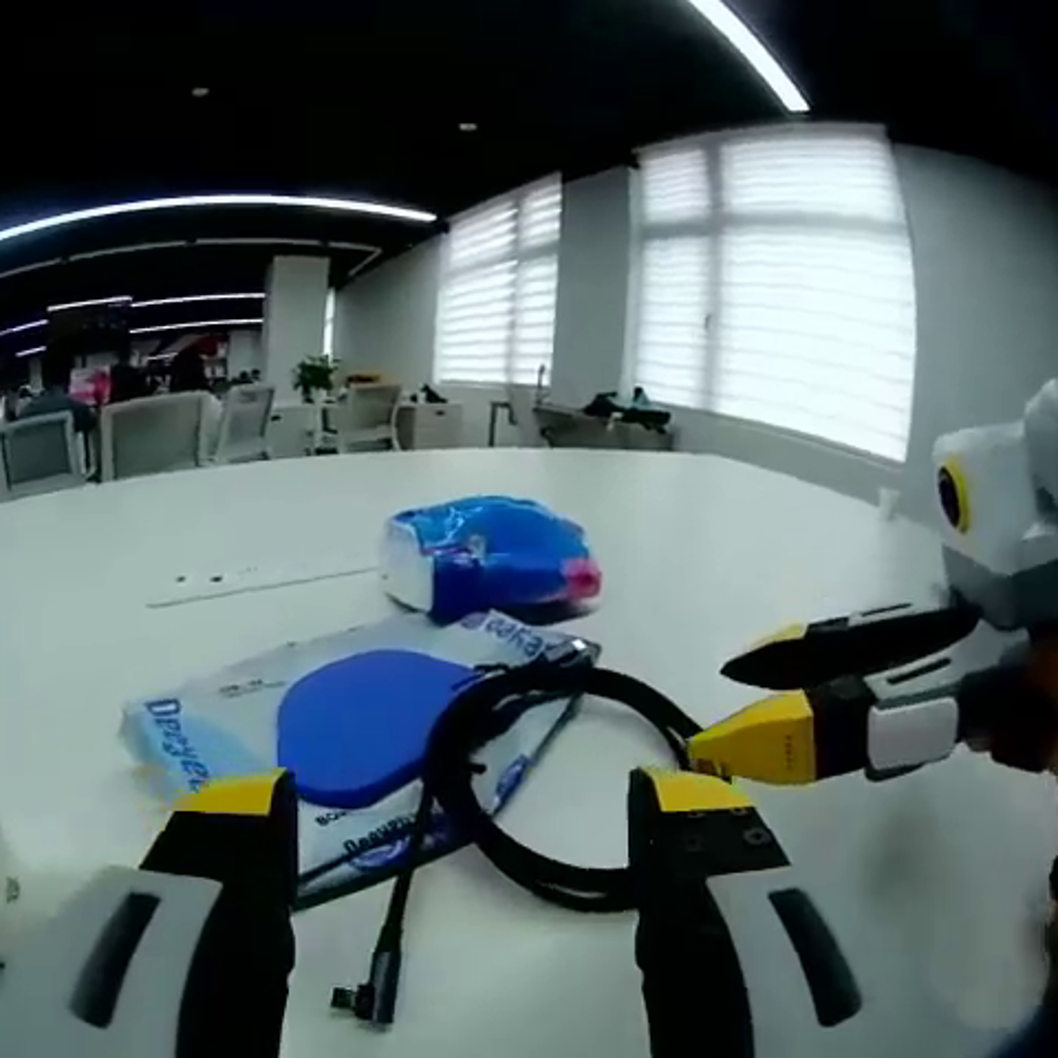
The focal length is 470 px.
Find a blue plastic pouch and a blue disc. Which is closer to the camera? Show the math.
Blue plastic pouch: at (490, 556), depth ≈ 31.1 cm
Blue disc: at (358, 724), depth ≈ 18.9 cm
Compare the depths: 18.9 < 31.1
Closer: blue disc
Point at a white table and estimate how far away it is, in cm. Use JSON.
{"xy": [814, 552], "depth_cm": 55.4}
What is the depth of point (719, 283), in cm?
194.6
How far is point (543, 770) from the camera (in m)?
0.19
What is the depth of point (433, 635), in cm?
26.6
